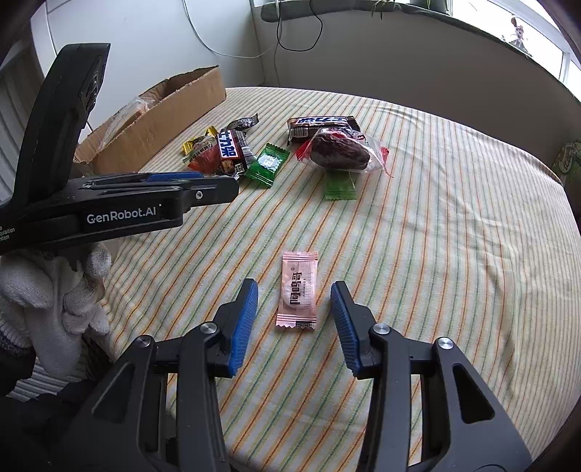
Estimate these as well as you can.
[INFO] true width of the pink sachet (inches): 0.8
[INFO] the striped cloth at (464, 246) depth from viewpoint (inches): 5.1
[INFO] 3D distance between the striped cloth at (464, 246) and the pink sachet at (297, 310) (inches): 5.1
[INFO] which farther the cardboard box or the pink sachet: cardboard box
